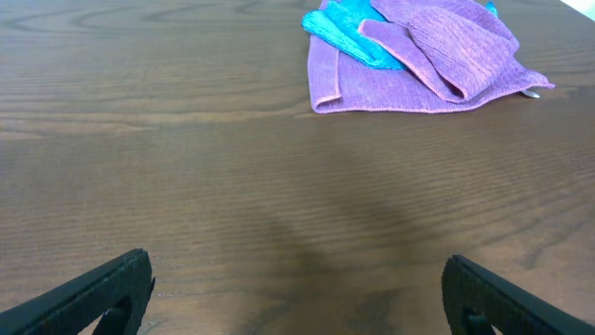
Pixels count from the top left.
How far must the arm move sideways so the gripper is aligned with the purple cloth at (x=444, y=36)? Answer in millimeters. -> Right by 160 mm.
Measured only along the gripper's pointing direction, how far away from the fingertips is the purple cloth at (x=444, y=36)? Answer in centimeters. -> 28.2 cm.
